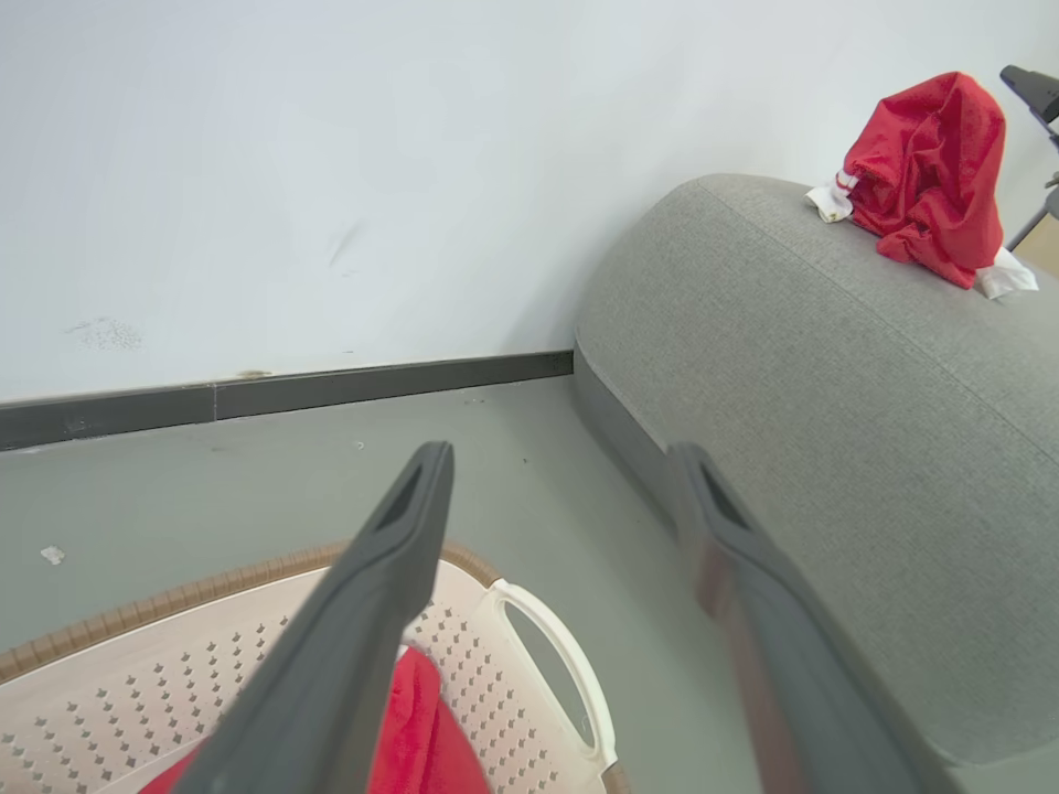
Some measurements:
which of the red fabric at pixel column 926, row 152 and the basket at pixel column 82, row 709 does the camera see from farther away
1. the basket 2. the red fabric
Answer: 2
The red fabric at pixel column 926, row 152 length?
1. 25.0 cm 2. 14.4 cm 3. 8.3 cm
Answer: 2
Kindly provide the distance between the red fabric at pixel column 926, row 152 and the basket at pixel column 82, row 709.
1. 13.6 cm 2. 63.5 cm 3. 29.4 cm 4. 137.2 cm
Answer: 2
